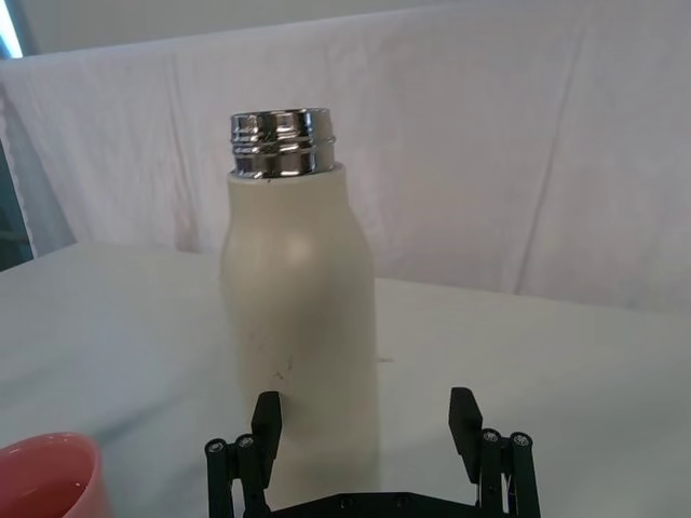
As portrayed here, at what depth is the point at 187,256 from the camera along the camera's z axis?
664mm

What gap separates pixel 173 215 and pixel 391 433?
56.8 centimetres

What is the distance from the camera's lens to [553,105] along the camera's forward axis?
0.44 m

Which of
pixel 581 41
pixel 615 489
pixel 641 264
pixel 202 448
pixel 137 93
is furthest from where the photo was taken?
pixel 137 93

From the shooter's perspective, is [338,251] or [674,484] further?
[674,484]

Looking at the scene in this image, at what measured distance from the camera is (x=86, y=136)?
2.362ft

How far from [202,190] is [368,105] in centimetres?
31.2

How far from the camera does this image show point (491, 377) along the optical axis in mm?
359

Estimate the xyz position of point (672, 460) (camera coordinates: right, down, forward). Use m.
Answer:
(0.209, 0.126, 0.272)

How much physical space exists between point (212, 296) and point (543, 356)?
1.242 feet

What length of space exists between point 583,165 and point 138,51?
0.63 meters

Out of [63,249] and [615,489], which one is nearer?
[615,489]

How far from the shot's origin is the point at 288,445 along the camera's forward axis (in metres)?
0.19

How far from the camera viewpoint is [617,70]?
41.0 centimetres

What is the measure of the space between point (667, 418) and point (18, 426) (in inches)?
19.40

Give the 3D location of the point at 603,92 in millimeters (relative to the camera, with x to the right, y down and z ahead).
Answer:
(254, -174, 421)

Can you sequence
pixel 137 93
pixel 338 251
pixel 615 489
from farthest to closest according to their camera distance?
pixel 137 93
pixel 615 489
pixel 338 251

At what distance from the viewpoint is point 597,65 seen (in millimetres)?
414

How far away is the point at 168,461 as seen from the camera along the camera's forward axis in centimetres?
29.4

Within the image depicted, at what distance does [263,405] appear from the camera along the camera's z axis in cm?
16.7

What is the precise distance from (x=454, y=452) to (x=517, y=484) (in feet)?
0.53

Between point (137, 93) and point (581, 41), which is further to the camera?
point (137, 93)

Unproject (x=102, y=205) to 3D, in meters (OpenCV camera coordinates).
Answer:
(-0.451, -0.110, 0.771)
